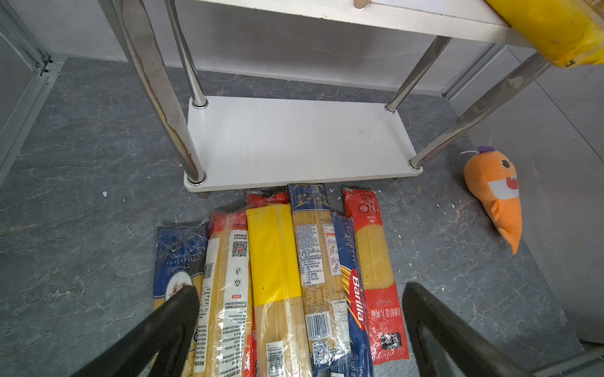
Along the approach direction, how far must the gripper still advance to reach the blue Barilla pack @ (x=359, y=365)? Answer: 9.9 centimetres along the approach axis.
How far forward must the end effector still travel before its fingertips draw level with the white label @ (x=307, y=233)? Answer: Approximately 22.1 centimetres.
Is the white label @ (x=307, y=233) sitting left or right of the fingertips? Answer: right
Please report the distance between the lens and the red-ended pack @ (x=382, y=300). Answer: It's about 37.7 centimetres away.
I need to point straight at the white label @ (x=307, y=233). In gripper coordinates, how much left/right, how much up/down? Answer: The alignment correction needed for the white label @ (x=307, y=233) in gripper coordinates is 1.3 centimetres to the right and 15.1 centimetres down.
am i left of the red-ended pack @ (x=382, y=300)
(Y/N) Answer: Y
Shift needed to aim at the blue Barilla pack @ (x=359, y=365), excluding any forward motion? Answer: 8.6 centimetres to the right and 27.7 centimetres down should do it.
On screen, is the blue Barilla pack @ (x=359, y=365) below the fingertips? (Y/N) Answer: Y.
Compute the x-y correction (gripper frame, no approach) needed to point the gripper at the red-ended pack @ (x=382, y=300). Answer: The sideways and vertical offset from the gripper's axis to the red-ended pack @ (x=382, y=300) is 14.8 centimetres to the right and 26.3 centimetres down.
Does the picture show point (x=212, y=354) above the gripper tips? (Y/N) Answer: N.
